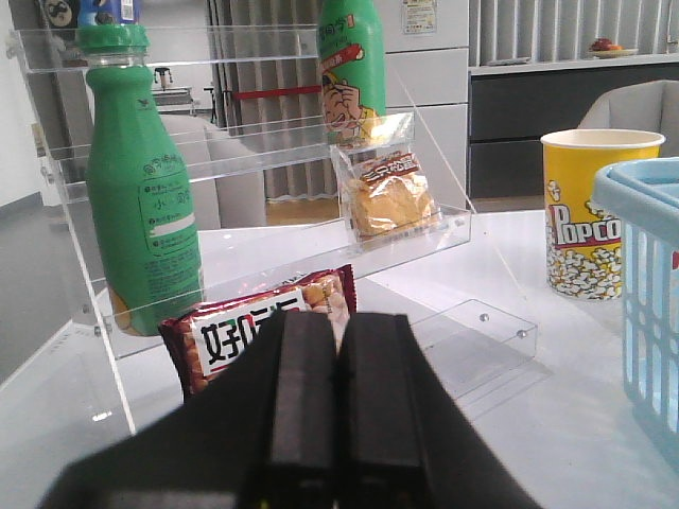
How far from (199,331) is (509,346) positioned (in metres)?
0.316

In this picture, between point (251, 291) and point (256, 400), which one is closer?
point (256, 400)

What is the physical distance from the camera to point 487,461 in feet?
0.239

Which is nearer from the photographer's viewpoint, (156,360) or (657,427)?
(657,427)

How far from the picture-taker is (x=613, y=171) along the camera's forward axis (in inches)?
14.59

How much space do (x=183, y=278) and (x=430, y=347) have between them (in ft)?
0.870

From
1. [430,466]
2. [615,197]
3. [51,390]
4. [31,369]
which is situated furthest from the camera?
[31,369]

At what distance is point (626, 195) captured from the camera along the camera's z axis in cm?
32.6

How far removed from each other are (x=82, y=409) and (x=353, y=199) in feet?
0.991

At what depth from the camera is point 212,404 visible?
0.260 feet

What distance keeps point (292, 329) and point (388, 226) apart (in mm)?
371

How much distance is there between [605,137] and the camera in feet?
1.986

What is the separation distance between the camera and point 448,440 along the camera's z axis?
76 mm

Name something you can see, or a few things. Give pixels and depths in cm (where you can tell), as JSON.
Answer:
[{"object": "maroon snack packet", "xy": [221, 333], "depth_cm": 33.5}, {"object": "yellow paper cup", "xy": [590, 212]}, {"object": "basket", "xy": [647, 309], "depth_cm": 35.3}]

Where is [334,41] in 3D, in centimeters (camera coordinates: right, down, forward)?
(-0.5, -17.9, 49.4)

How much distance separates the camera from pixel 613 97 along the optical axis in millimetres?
1757

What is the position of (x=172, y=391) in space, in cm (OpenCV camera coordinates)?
(-15.3, 14.6, 47.7)

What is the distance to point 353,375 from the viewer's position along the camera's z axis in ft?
0.291
